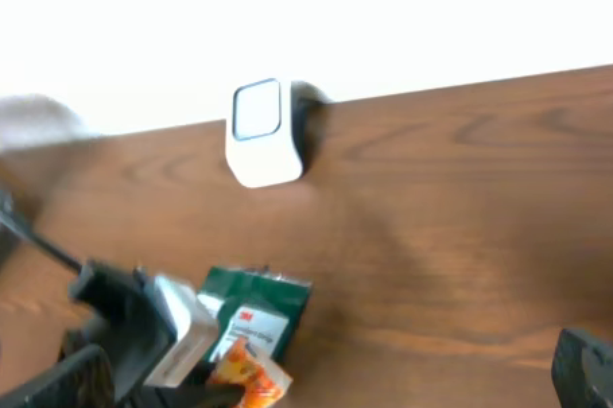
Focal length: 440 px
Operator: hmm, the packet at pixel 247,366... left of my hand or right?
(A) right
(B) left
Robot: (B) left
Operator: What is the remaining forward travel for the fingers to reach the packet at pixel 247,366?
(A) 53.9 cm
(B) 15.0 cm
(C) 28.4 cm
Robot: (B) 15.0 cm
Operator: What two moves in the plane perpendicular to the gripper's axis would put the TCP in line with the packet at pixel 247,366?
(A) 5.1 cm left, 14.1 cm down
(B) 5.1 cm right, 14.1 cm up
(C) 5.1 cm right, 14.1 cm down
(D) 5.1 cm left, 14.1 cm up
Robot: (A) 5.1 cm left, 14.1 cm down
